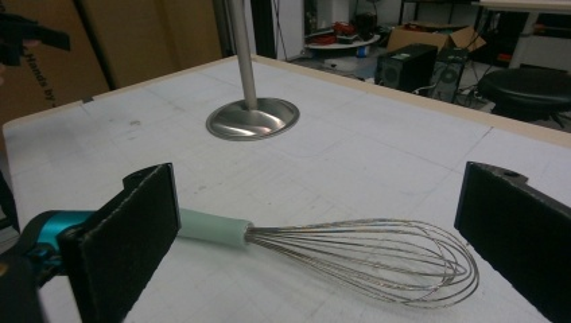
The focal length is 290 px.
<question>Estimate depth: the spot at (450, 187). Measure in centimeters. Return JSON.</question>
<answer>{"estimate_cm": 29.4}</answer>
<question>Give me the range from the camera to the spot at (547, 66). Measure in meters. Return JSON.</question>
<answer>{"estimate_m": 1.500}</answer>
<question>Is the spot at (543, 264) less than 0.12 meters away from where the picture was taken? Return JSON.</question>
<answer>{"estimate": true}</answer>
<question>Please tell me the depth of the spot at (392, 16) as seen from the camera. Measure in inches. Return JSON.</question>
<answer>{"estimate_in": 126.8}</answer>
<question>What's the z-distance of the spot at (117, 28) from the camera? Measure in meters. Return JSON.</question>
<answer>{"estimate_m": 1.787}</answer>
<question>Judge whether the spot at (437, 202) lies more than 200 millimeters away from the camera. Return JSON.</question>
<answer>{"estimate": true}</answer>
